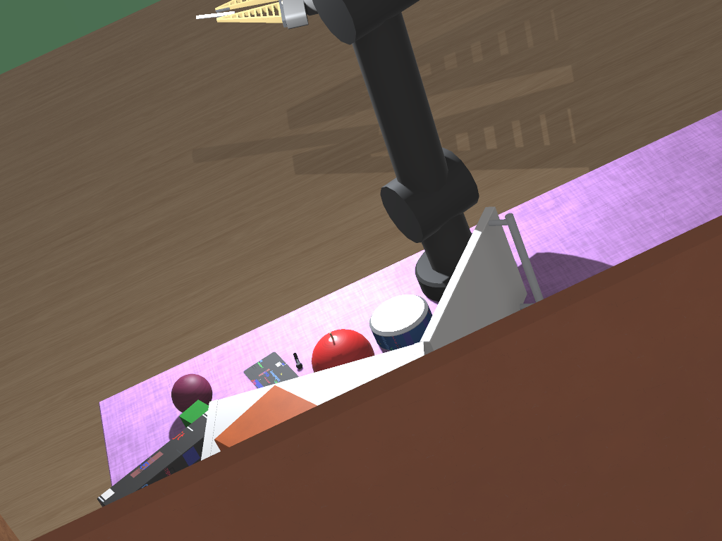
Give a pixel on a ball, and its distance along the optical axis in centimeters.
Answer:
(190, 392), 184.4 centimeters

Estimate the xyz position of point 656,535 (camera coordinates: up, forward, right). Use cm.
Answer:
(-21.6, 109.8, 24.0)

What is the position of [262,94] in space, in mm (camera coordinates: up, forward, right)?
(630, 4822, -351)

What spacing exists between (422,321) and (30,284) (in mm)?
2751

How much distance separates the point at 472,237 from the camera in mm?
1706

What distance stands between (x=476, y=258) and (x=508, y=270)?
0.096 metres

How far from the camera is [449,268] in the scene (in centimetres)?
186.5

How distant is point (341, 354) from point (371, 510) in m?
0.748

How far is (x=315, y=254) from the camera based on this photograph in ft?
12.653

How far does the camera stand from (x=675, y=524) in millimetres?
1098

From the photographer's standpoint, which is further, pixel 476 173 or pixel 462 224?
pixel 476 173

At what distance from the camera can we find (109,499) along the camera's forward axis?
1.650 m

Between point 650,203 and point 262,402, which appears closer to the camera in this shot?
point 262,402

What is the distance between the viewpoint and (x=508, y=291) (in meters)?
1.771

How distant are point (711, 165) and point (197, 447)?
82.2 centimetres

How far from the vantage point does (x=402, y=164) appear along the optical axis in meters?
1.762

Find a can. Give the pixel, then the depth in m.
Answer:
(400, 321), 1.821 m

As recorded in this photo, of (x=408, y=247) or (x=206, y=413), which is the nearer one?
(x=206, y=413)

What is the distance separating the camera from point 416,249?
3.697 m
